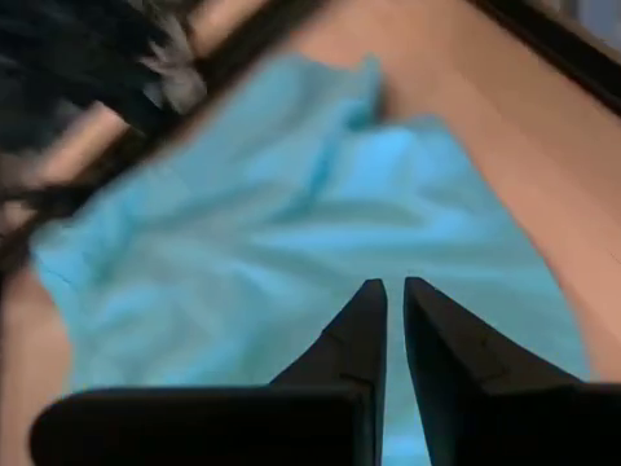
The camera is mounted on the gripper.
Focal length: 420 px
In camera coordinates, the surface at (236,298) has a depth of 15.7 inches.
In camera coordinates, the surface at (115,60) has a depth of 18.8 inches.
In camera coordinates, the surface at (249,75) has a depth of 20.5 inches.
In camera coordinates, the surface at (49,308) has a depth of 22.7 inches.
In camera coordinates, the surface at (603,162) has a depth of 10.4 inches.
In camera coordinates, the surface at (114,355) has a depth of 18.3 inches.
